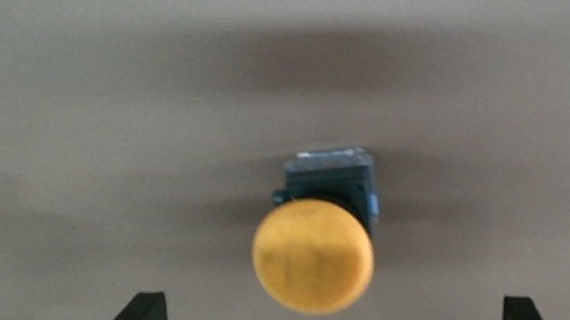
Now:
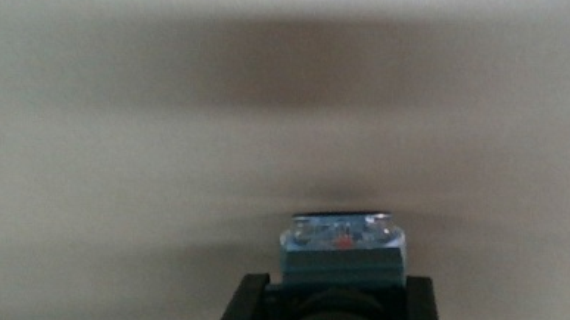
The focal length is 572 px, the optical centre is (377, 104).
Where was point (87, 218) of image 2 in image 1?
[146, 143]
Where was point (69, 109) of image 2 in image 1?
[134, 62]
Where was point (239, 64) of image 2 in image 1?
[255, 27]
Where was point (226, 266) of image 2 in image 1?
[247, 177]
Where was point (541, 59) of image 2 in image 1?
[475, 21]
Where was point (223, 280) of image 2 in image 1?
[245, 188]
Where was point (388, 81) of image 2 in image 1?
[363, 39]
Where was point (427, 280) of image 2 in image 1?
on the gripper
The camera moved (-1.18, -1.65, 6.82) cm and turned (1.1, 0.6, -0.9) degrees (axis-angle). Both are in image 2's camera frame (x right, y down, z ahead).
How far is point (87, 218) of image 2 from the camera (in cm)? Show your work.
In image 1: (146, 143)
Lens distortion: small
With the camera's turn undone = (146, 143) rotated by (-1.1, -0.6, 0.9) degrees = (138, 151)
Parallax in y = 151 - 218 = -67 px
Pixels from centre = 151 - 104 = 47 px
Depth = (focal length * move down - pixels from centre * move ahead) / parallax = (572 * (-1.65) - 47 * 6.82) / (-67) = (-943.8 - 320.54) / (-67) = -1264.34 / (-67) = 18.9 cm
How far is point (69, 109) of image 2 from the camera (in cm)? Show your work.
In image 1: (134, 62)
Lens distortion: small
With the camera's turn undone = (134, 62) rotated by (-1.1, -0.6, 0.9) degrees = (128, 69)
Parallax in x = 128 - 69 = 59 px
Pixels from centre = 128 - 377 = -249 px
Depth = (focal length * move right - pixels from centre * move ahead) / parallax = (572 * (-1.18) - (-249) * 6.82) / 59 = (-674.96 - (-1698.18)) / 59 = 1023.22 / 59 = 17.3 cm
